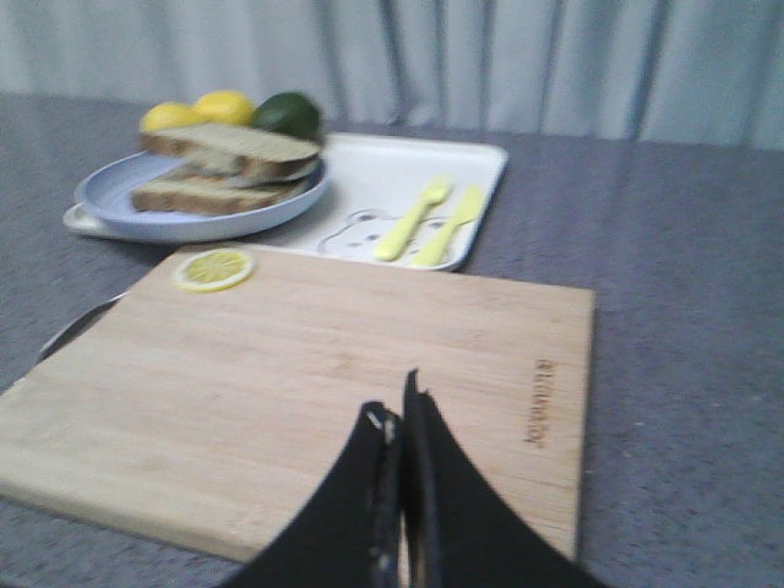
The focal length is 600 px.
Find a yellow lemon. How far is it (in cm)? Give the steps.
Position in the image: (227, 107)
Opposite edges: (194, 104), (254, 109)
Apparent size = √((254 - 194)² + (109 - 104)²) = 60 px
Real size ≈ 6.6 cm
Depth = focal length × real size / apparent size = 600 × 6.6 / 60 = 66.0 cm
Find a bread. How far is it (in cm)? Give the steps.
Position in the image: (251, 153)
Opposite edges: (146, 131), (312, 169)
Apparent size = √((312 - 146)² + (169 - 131)²) = 170 px
Real size ≈ 15.2 cm
Depth = focal length × real size / apparent size = 600 × 15.2 / 170 = 53.6 cm
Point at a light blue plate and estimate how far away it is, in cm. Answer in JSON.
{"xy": [104, 190], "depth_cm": 57.1}
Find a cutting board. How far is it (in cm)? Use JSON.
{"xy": [186, 425], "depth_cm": 33.2}
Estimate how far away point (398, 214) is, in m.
0.567
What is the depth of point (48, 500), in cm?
30.2
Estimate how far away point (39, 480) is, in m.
0.306
